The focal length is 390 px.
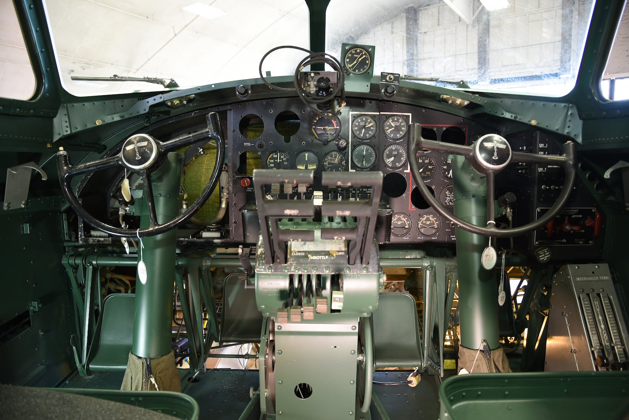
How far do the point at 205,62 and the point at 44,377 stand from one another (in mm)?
2507

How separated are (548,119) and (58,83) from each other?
3.20 metres

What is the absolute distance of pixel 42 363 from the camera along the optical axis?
266cm

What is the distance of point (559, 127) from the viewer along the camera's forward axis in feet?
8.20

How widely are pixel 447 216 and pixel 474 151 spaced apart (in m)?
0.33

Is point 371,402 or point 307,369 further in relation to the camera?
point 371,402

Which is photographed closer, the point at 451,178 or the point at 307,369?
the point at 307,369

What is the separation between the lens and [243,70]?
2.95 metres

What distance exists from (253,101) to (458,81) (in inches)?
59.6

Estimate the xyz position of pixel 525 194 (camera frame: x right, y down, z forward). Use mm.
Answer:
(1411, -104, 2615)

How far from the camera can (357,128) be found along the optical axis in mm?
2891

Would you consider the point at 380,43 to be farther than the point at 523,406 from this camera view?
Yes

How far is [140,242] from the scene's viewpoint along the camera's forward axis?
2.09 meters

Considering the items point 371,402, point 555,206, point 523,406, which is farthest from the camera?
point 371,402

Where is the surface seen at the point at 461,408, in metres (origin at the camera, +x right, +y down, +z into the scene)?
(0.54, 0.73, 1.44)

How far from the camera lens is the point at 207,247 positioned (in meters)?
3.25

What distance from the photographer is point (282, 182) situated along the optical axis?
143cm

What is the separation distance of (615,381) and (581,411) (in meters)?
0.17

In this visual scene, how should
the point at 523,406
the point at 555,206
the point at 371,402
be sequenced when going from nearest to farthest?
the point at 523,406
the point at 555,206
the point at 371,402

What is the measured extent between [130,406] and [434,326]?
246 cm

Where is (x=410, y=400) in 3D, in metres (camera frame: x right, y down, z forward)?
(0.67, 1.32, 2.71)

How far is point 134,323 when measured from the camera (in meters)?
2.16

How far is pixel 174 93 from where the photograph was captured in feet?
8.25
